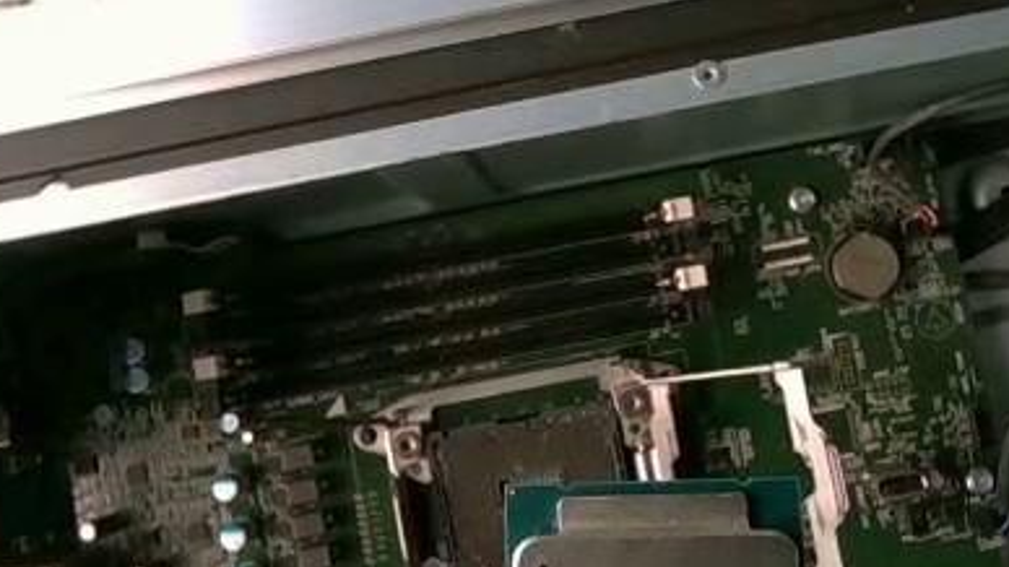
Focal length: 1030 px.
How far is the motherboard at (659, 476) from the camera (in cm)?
31.7
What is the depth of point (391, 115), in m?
0.181
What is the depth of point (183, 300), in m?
0.324
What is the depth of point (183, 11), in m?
0.340
